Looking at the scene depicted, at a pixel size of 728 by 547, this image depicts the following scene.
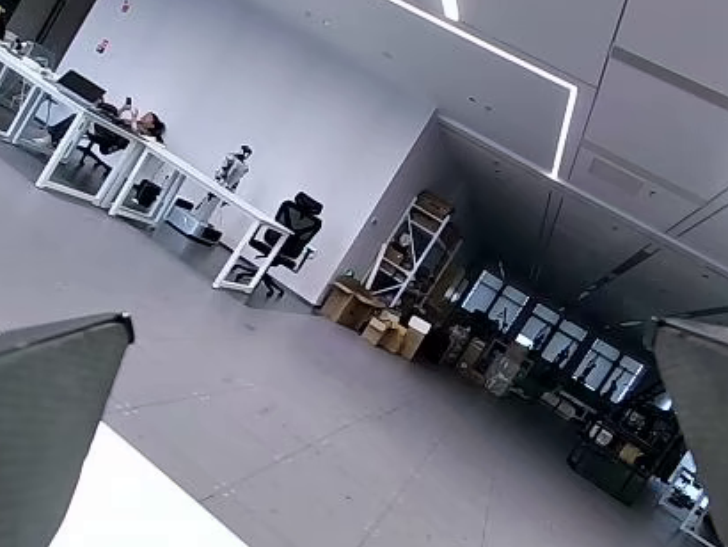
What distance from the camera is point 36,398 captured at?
0.070 metres

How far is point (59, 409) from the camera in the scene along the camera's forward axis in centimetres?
7.5

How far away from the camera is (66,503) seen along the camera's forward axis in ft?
0.258

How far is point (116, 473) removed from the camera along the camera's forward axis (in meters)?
0.451

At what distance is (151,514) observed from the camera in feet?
1.405

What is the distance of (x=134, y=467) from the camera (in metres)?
0.470
